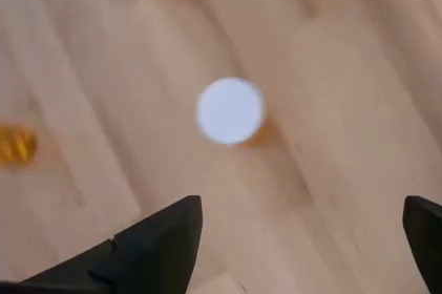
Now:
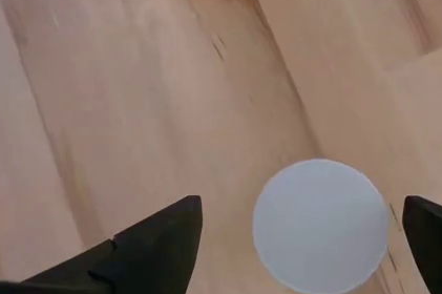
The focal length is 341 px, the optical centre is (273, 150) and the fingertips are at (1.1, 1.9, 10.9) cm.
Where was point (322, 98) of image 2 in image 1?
[249, 50]
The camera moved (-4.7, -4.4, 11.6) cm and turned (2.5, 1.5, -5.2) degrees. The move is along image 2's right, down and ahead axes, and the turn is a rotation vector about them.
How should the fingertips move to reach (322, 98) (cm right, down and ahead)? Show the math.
In image 1: (249, 50)
Lens distortion: small
Without the rotation = (249, 50) rotated by (-2.5, -1.5, 5.2) degrees = (249, 64)
Shift in x = 249 - 322 = -73 px
Pixels from centre = 249 - 273 = -24 px
Depth = (focal length * move right - pixels from centre * move ahead) / shift = (341 * (-4.7) - (-24) * 11.6) / (-73) = (-1602.7 - (-278.4)) / (-73) = -1324.3 / (-73) = 18.1 cm
Right of the camera = (x - centre x) * depth / focal length = (322 - 273) * 18.1 / 341 = 2.6 cm
Down from the camera = (y - centre y) * depth / focal length = (98 - 150) * 18.1 / 341 = -2.8 cm
From the fingertips = (right, down, depth) - fingertips = (2.6, -2.8, 18.1) - (1.1, 1.9, 10.9) = (1.5, -4.7, 7.2) cm
Would closing now pinch that exact spot? no
